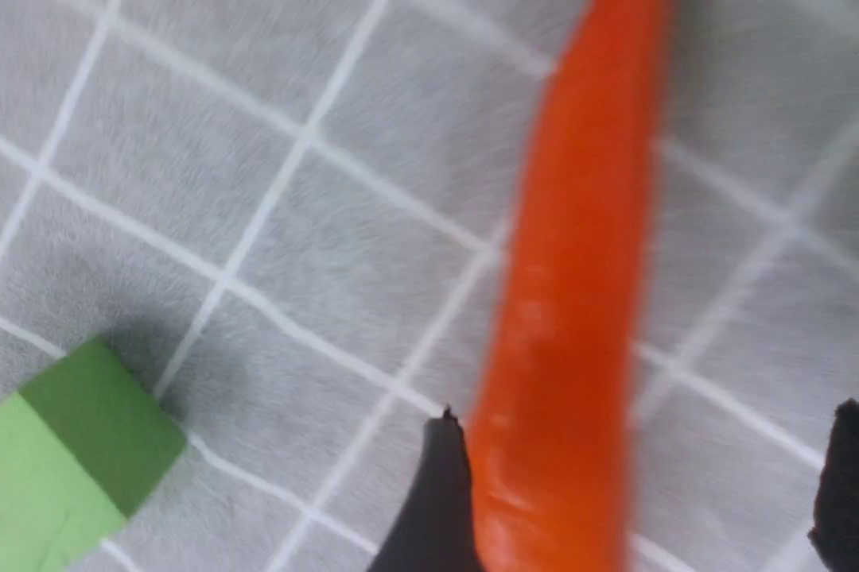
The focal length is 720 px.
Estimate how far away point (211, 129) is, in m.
0.177
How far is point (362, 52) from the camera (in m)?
0.168
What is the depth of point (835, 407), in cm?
17.3
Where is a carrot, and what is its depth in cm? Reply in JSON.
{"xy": [569, 318], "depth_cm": 15.1}
